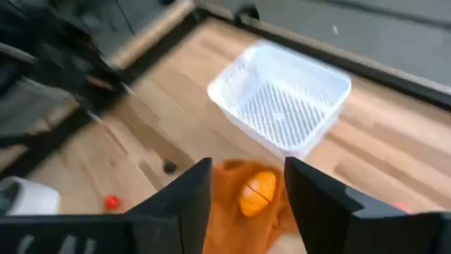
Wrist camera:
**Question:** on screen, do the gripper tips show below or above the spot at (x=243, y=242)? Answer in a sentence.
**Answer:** In the image, the gripper tips are above the spot at (x=243, y=242).

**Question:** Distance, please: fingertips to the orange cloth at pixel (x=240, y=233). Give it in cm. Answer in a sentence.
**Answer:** Distance is 26.8cm.

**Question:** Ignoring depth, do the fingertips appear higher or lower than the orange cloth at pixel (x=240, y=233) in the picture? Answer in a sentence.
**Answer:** The fingertips are higher in the picture.

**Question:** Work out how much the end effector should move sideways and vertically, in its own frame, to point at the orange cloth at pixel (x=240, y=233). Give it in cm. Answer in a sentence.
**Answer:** Go 0.4cm to the right and 21.1cm down.

